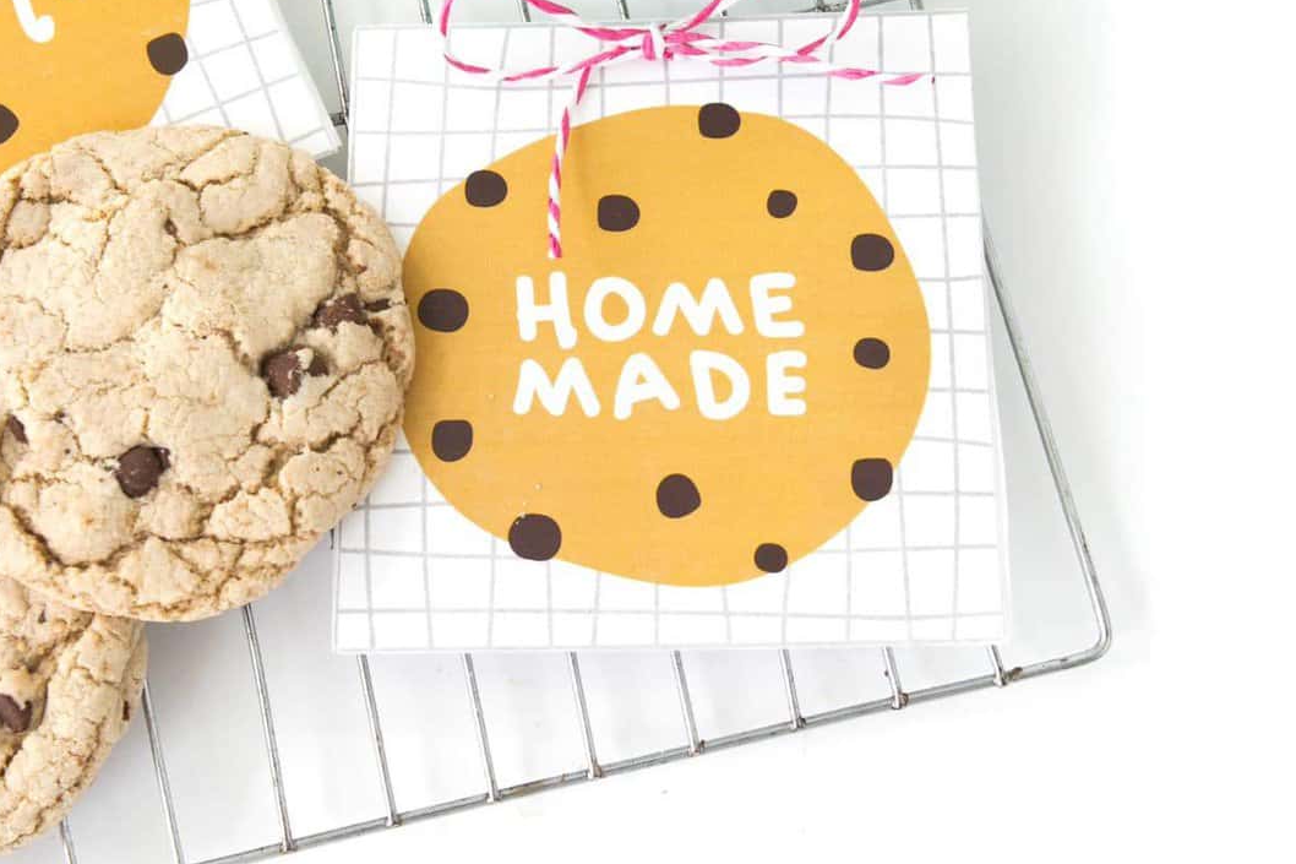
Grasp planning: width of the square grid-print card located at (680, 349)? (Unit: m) 0.118
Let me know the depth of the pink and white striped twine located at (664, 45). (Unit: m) 0.541
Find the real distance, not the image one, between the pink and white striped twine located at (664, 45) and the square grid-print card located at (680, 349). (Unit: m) 0.064
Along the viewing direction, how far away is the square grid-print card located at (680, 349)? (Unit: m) 0.528
